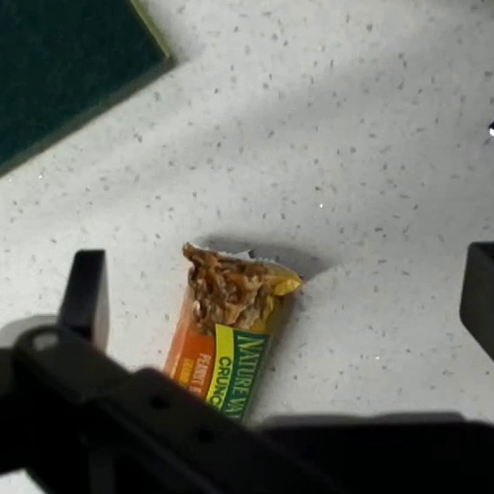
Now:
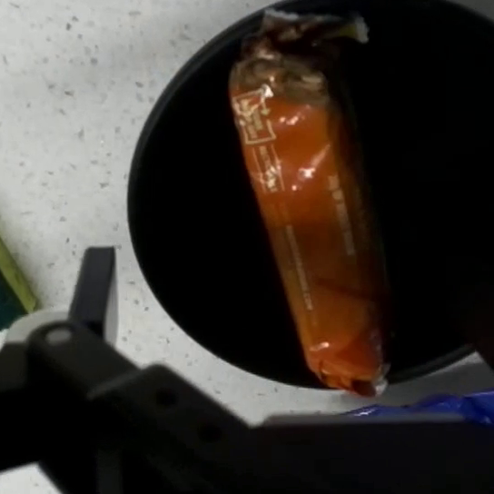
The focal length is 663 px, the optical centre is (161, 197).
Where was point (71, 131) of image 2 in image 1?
out of view
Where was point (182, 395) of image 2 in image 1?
on the gripper
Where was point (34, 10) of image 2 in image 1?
out of view
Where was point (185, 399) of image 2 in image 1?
on the gripper
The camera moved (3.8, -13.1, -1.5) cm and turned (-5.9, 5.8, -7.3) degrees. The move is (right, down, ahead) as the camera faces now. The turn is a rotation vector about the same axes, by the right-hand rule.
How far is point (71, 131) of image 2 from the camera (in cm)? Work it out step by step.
Match in image 1: out of view, so can't triangulate
Depth ≈ 24.7 cm
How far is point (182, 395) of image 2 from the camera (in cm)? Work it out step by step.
Match in image 1: it moves with the camera, so can't triangulate
Depth ≈ 9.2 cm
